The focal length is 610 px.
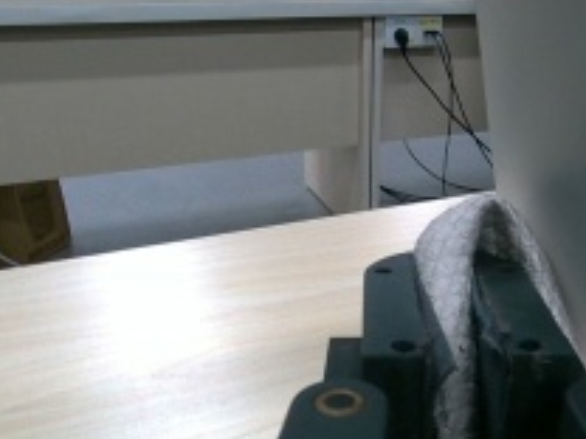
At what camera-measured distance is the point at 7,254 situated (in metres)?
1.870

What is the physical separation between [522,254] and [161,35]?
1.529m

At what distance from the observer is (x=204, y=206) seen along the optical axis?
89.90 inches

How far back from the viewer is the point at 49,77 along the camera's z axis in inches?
59.42

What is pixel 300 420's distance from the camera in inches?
2.59

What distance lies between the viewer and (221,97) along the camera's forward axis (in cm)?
163.0

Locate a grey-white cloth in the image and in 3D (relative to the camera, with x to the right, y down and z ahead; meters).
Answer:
[457,389], at (0.023, 0.024, 0.083)

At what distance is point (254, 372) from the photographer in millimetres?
342

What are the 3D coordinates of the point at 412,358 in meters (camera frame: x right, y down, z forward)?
(0.015, 0.017, 0.074)

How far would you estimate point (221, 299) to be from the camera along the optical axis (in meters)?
0.419

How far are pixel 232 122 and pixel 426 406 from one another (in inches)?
63.73

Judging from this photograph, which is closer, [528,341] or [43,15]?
[528,341]

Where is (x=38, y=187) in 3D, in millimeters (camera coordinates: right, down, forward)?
(-710, -87, 1873)

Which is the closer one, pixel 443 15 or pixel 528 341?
pixel 528 341

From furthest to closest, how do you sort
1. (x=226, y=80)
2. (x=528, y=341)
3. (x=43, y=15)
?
(x=226, y=80) → (x=43, y=15) → (x=528, y=341)

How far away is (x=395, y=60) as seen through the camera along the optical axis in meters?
1.710

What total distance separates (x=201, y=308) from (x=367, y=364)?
0.344 metres

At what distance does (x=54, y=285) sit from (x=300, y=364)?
0.646ft
